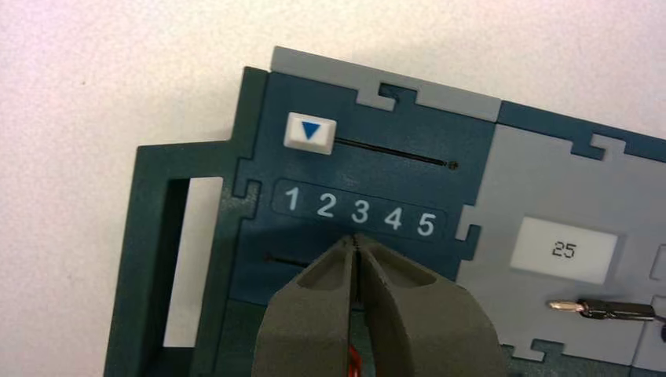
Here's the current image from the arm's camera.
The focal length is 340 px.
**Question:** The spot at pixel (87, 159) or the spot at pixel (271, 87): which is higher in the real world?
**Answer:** the spot at pixel (271, 87)

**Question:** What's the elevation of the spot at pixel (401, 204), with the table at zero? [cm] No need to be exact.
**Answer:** 9cm

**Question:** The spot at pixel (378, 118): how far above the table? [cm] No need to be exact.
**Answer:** 9cm

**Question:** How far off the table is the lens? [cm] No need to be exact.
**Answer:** 23cm

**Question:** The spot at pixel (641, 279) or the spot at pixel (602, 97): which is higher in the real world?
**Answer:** the spot at pixel (641, 279)

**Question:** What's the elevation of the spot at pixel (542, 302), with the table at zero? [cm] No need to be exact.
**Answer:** 9cm

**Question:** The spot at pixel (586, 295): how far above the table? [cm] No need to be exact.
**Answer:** 9cm

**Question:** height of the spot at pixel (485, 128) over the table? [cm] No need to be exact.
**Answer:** 9cm

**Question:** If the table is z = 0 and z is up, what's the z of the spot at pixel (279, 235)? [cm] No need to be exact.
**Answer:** 9cm

